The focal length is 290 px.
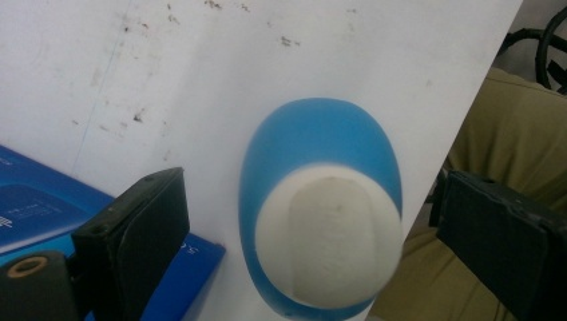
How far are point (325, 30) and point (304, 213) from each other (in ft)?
0.719

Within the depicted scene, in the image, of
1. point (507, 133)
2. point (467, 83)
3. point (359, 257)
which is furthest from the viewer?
point (507, 133)

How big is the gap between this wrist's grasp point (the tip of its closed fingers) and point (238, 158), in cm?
14.8

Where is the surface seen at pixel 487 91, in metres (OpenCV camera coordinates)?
(0.257, -0.088, 0.364)

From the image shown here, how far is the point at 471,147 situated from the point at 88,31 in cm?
45.0

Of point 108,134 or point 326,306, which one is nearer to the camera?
point 326,306

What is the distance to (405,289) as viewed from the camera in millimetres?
399

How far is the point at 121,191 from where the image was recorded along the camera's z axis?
0.260 metres

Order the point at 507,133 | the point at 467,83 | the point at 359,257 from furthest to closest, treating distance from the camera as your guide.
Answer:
the point at 507,133 → the point at 467,83 → the point at 359,257

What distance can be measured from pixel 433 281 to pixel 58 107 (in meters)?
0.480

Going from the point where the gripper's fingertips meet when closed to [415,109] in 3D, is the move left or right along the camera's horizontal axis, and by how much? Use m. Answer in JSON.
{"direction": "right", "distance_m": 0.100}

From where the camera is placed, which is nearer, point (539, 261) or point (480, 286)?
point (539, 261)

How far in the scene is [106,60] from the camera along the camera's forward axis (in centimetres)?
25.1

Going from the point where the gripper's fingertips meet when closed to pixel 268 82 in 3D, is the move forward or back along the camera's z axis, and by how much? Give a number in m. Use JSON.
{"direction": "forward", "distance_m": 0.132}

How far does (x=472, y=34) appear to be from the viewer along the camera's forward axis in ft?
0.771

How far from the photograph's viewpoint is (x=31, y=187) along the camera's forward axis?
0.218 metres

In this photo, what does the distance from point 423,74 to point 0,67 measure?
14.46 inches

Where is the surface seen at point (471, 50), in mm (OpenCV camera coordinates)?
(154, -91, 236)

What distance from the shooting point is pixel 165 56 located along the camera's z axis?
0.248 meters

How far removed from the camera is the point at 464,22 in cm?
23.4

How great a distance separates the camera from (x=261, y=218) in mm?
63

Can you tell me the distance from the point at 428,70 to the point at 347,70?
0.067 meters

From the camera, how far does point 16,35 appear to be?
0.253 metres

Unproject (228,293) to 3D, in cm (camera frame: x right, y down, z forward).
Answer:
(-5.2, 12.2, 26.5)

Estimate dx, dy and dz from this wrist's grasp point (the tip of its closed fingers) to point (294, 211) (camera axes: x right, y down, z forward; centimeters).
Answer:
(-0.7, 0.3, -5.5)

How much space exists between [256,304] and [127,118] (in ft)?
0.665

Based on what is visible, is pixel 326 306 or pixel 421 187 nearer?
pixel 326 306
